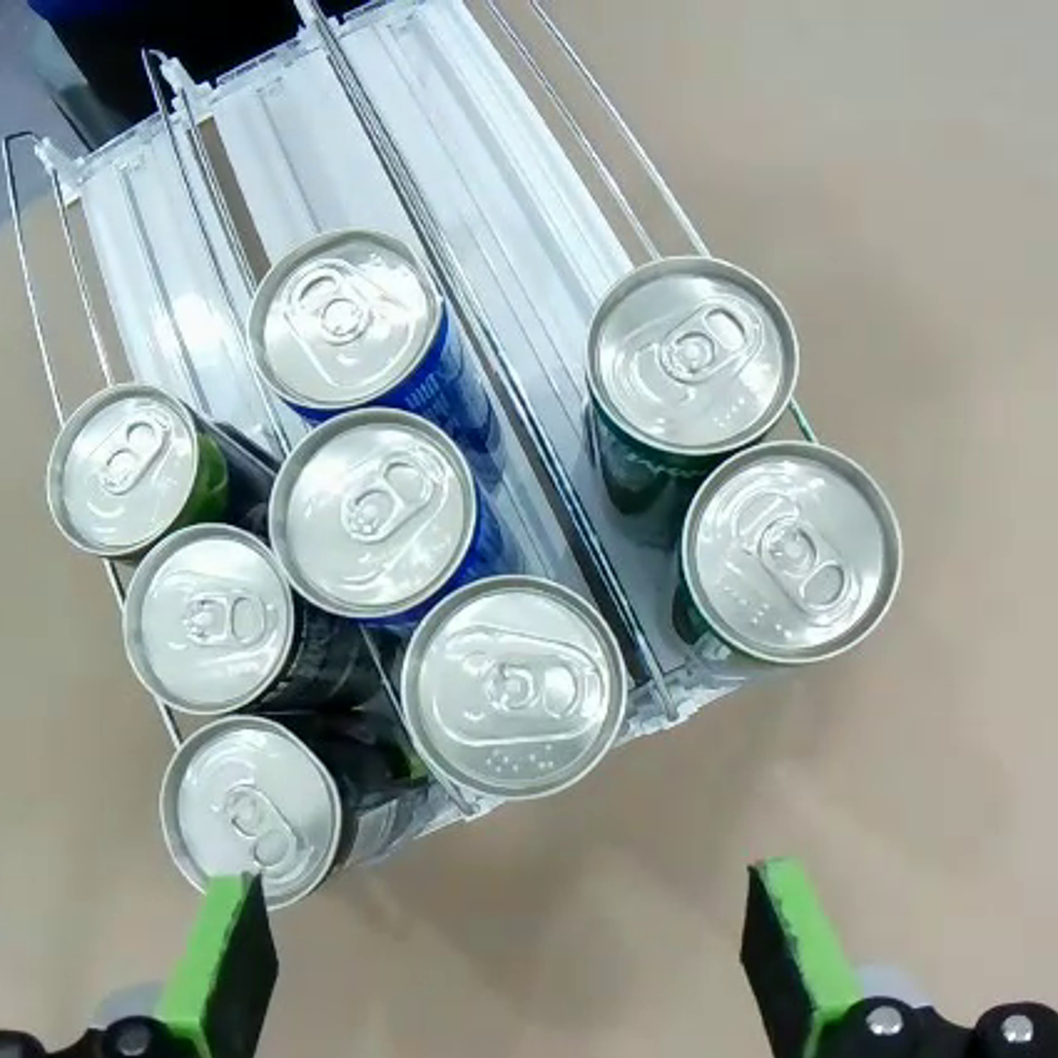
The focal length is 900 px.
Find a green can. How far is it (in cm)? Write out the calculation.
Location: (690, 337)
Endpoints: (592, 319), (742, 447)
Span in the image = sqrt((742 - 592)**2 + (447 - 319)**2) = 197 px
Real span ~ 4.8 cm
Depth = focal length * real span / span in the image = 900 * 4.8 / 197 = 21.9 cm
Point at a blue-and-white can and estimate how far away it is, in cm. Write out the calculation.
Location: (382, 516)
Endpoints: (285, 569), (469, 469)
Span in the image = sqrt((469 - 285)**2 + (569 - 469)**2) = 209 px
Real span ~ 5.1 cm
Depth = focal length * real span / span in the image = 900 * 5.1 / 209 = 22.0 cm
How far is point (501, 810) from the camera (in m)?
0.34
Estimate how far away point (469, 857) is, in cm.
34.3
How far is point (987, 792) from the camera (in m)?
0.32
